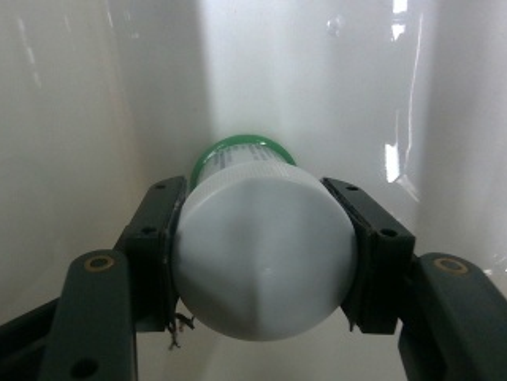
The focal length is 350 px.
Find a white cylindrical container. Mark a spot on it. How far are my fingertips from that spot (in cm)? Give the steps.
Where the fingertips would meet: pixel (245, 210), depth ≈ 11.2 cm
White cylindrical container: pixel (263, 259), depth ≈ 7.9 cm
Forward = object depth - fingertip depth = 7.9 - 11.2 = -3.3 cm
Right of the fingertips ≈ 0.2 cm
Down from the fingertips ≈ 0.9 cm
Straight-line distance = √(forward² + right² + down²) = √((-3.3)² + 0.2² + 0.9²) = 3.4 cm
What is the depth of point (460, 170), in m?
0.131
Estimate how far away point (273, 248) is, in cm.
7.9
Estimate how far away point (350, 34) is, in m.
0.114
